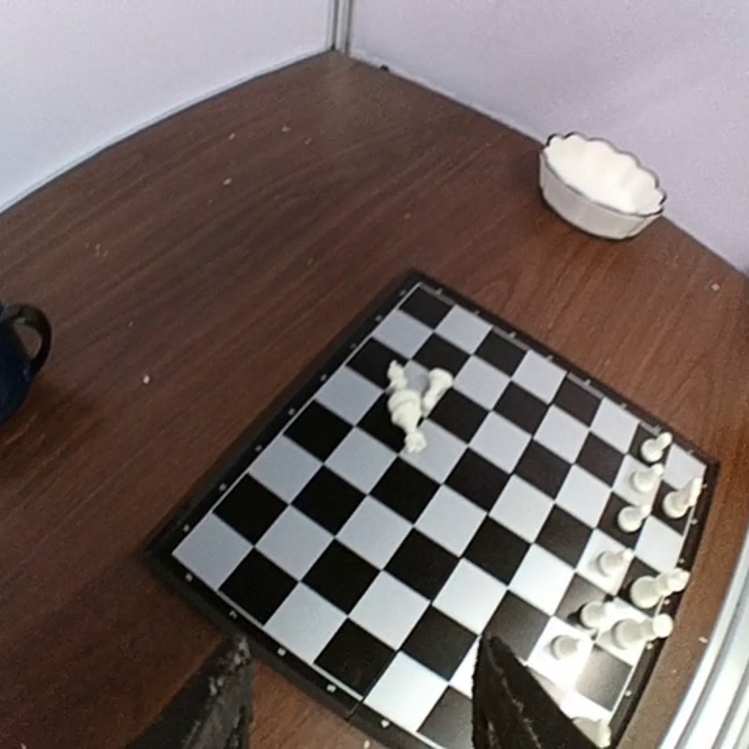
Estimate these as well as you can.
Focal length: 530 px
From the wrist camera, does the pawn at 651,451 show up left or right of the gripper?
right

How far am I from the board at 364,560, measured at the fingertips in cm? Number only.
18.7

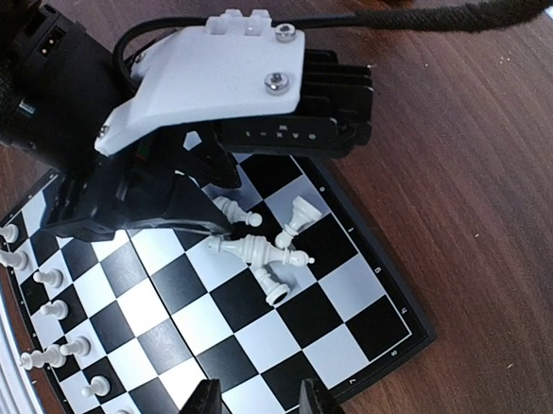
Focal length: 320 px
From the wrist camera, does the pawn at 52,279 show up left or right of the gripper?
left

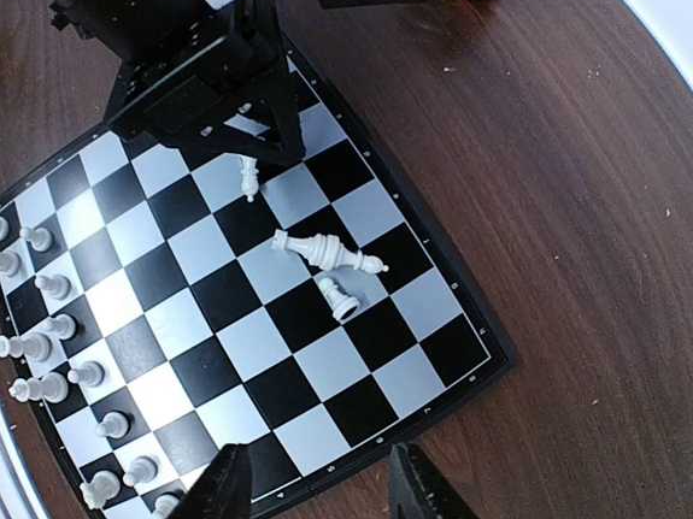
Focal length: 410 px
From the wrist camera, does the pawn at 37,237 show up left or right of the gripper?
left

